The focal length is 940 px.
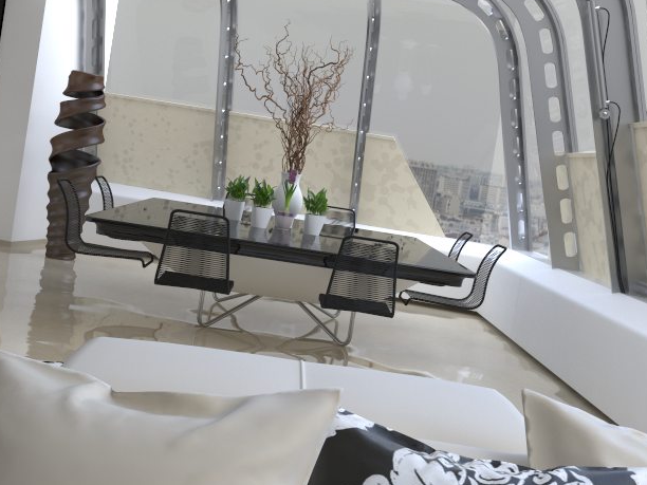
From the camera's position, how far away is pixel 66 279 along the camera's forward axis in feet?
26.7

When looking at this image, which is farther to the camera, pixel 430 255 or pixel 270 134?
pixel 270 134

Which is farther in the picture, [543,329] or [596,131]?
[543,329]

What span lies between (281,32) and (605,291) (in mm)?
4868

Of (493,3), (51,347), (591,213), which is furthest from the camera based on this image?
(493,3)

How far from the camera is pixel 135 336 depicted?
623 cm

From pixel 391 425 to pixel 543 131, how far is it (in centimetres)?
662

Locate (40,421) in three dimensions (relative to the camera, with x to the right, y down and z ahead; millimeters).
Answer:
(-386, 244, 1327)

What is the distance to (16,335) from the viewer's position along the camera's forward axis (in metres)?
5.77

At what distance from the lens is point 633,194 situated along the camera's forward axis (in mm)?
6402

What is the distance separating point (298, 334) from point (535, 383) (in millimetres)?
1805

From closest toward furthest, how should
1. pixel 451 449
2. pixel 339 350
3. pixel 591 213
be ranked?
pixel 451 449 < pixel 339 350 < pixel 591 213

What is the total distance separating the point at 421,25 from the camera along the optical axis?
9.54 m

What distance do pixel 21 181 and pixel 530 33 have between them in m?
5.22

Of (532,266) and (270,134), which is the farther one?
(270,134)

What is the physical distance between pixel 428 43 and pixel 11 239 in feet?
15.3

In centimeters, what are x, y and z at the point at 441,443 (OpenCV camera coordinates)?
(20, 34, 160)

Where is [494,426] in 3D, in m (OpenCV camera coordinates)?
(0.33, 0.35, 1.79)

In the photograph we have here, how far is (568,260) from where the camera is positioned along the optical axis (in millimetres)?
8072

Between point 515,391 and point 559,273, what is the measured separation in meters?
1.87

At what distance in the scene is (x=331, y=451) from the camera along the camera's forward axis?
55.1 inches

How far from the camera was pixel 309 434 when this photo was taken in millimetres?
1331

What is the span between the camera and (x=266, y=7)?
989 centimetres
